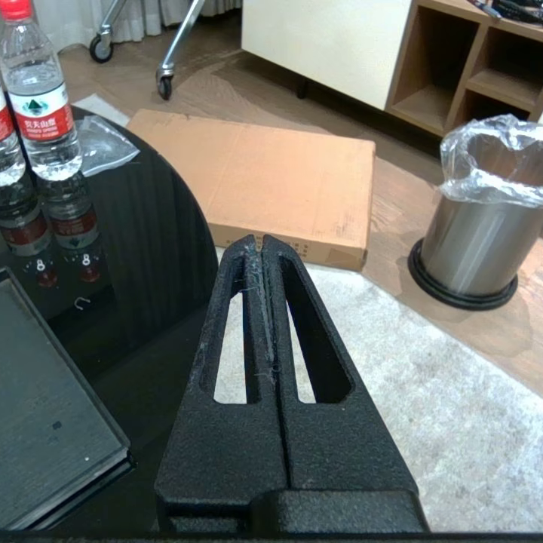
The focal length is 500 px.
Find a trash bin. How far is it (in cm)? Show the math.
Position in the image: (526, 168)
Opposite edges: (484, 309), (537, 124)
Apparent span = sqrt((537 - 484)^2 + (309 - 124)^2) = 192 px
True span ≈ 38.1 cm
Distance from the camera = focal length * true span / apparent span = 500 * 38.1 / 192 = 99.2 cm
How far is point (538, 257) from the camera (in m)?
1.158
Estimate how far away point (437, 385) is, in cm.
92.6
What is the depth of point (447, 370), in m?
0.950
